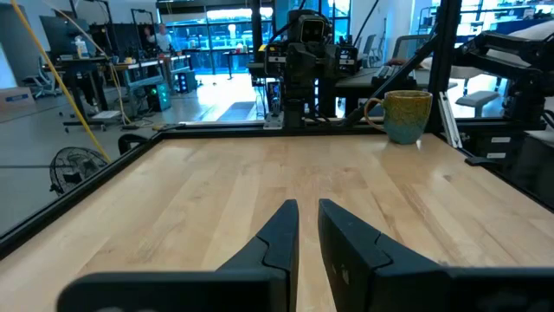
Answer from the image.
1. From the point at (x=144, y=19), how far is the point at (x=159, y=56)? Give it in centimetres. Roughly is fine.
Best guess: 66 cm.
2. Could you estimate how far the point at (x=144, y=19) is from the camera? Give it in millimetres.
Roughly 4415 mm from the viewpoint.
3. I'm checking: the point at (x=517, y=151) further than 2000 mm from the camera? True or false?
false
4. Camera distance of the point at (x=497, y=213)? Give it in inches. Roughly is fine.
15 in.
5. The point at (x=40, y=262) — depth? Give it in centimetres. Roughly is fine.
Maybe 33 cm.
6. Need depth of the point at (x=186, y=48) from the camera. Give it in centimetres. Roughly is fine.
I'd say 464 cm.
